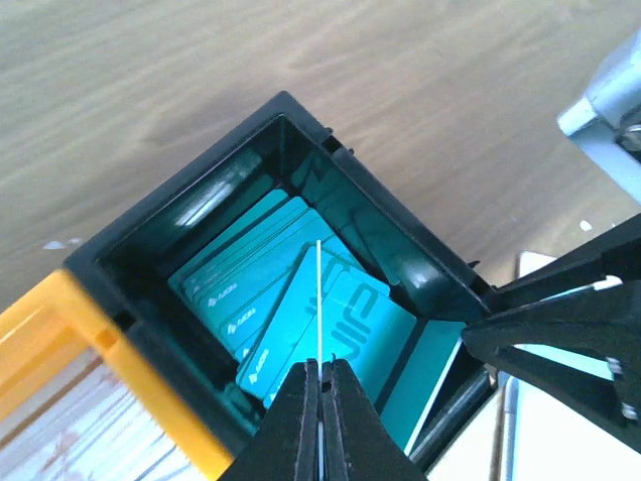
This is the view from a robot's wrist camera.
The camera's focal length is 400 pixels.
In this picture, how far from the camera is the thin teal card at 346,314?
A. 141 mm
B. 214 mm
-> B
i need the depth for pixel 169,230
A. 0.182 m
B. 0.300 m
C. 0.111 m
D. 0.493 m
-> A
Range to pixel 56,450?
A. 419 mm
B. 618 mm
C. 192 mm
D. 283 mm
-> C
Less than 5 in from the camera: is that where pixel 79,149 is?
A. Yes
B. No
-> B
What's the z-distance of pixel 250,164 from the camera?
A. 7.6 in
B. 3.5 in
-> A
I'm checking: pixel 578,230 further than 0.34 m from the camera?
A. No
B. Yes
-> A
